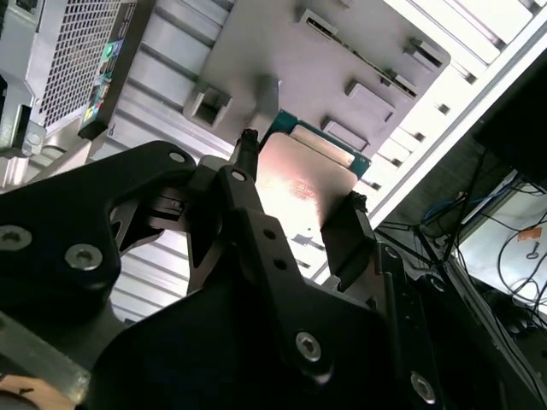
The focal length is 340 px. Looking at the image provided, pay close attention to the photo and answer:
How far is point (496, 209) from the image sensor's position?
1.292m

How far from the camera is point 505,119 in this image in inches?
46.49

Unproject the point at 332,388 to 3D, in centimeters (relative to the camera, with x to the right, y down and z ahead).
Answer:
(1.1, 3.4, 6.2)

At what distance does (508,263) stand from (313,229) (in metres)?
1.650

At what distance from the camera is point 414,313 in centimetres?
8.7

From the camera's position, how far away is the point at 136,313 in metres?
0.571

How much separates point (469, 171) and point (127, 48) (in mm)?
1390

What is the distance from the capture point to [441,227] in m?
1.408

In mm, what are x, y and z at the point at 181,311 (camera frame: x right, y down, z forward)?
(-17, 21, 65)

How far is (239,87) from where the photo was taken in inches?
14.43

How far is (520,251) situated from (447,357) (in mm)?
1655

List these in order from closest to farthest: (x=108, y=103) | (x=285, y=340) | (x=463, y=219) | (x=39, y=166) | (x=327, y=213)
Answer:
1. (x=285, y=340)
2. (x=327, y=213)
3. (x=39, y=166)
4. (x=108, y=103)
5. (x=463, y=219)

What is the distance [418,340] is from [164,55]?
366 millimetres

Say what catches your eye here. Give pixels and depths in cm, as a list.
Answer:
- cpu (302,192): 14.4 cm
- grey fixture plate (282,50): 34.6 cm

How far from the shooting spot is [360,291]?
4.28 inches

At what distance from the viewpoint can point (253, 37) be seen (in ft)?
1.116

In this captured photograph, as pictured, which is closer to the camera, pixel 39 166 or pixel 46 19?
pixel 46 19

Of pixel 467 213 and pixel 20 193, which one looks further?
pixel 467 213
